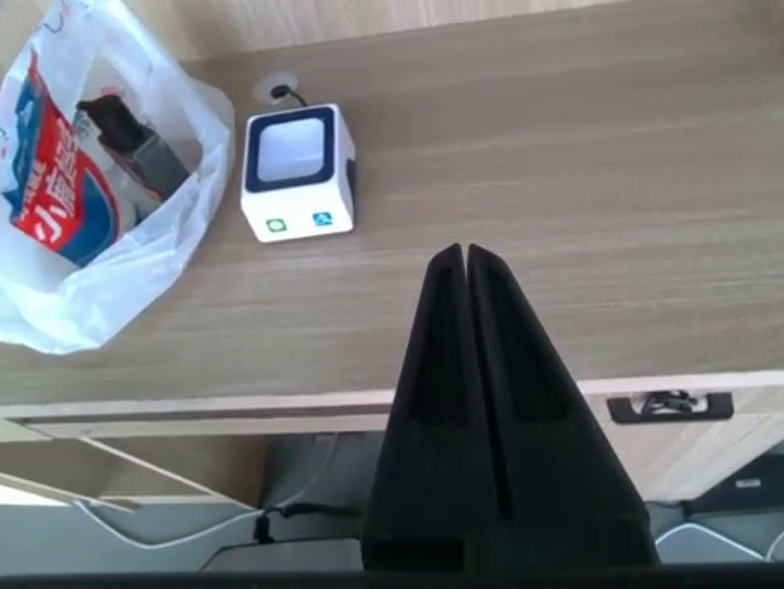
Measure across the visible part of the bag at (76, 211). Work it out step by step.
Actual size ≈ 32.5 cm
Edge pixels: (10, 343), (159, 46)
Size in the image = √((159 − 10)² + (343 − 46)²) = 332 px
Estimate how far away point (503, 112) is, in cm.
57.3
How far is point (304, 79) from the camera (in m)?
0.655
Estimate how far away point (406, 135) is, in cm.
57.2
